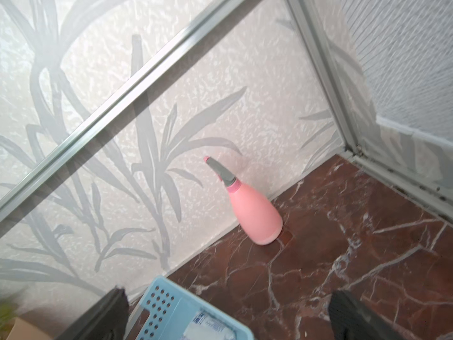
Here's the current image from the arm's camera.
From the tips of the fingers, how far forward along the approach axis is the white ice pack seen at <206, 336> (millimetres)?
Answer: 153 millimetres.
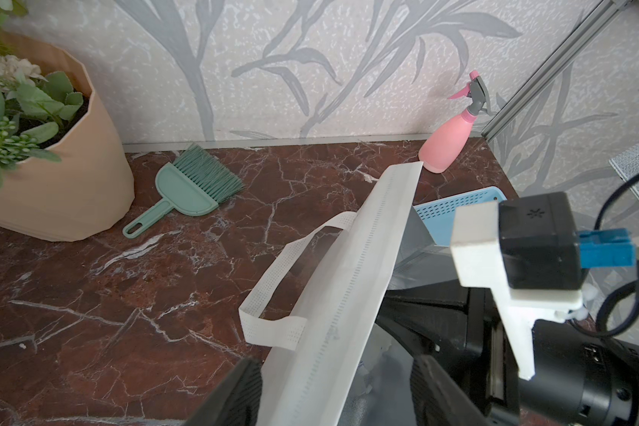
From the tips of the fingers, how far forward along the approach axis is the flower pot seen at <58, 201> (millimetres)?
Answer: 218 millimetres.
